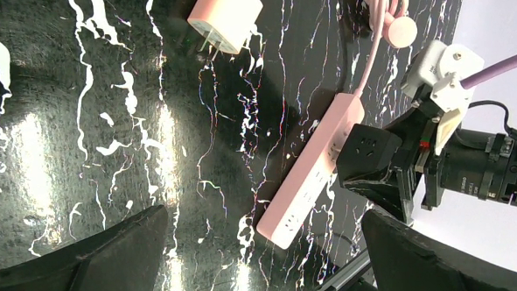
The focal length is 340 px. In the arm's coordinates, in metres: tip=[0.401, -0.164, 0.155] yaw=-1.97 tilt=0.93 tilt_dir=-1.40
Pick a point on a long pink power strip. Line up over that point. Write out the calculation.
Long pink power strip: pixel (292, 202)
Spot straight below the gripper: (113, 140)
Error right in the picture ≈ 0.171 m
Error up in the picture ≈ -0.107 m
Picture right, in the arm's axes = (cos(yaw), sin(yaw)) = (cos(-1.97), sin(-1.97)) = (-0.389, -0.921)
Picture up, in the arm's axes = (-sin(yaw), cos(yaw)) = (0.921, -0.389)
Move = error right × picture right + error up × picture up = 0.171 × (-0.389, -0.921) + (-0.107) × (0.921, -0.389) = (-0.165, -0.116) m
Goal = tip + move = (0.401, -0.164) + (-0.165, -0.116) = (0.236, -0.280) m
Distance to move = √((-0.165)² + (-0.116)²) = 0.202 m
Already lined up (within 0.02 m)? 0.202 ≥ 0.02, so no
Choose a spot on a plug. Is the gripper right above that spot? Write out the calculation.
Plug: pixel (228, 6)
Spot straight below the gripper: (113, 140)
Error right in the picture ≈ 0.081 m
Error up in the picture ≈ 0.086 m
Picture right, in the arm's axes = (cos(yaw), sin(yaw)) = (cos(-1.97), sin(-1.97)) = (-0.389, -0.921)
Picture up, in the arm's axes = (-sin(yaw), cos(yaw)) = (0.921, -0.389)
Move = error right × picture right + error up × picture up = 0.081 × (-0.389, -0.921) + 0.086 × (0.921, -0.389) = (0.048, -0.108) m
Goal = tip + move = (0.401, -0.164) + (0.048, -0.108) = (0.449, -0.272) m
Distance to move = √(0.048² + (-0.108)²) = 0.118 m
Lined up (within 0.02 m)? 0.118 ≥ 0.02, so no
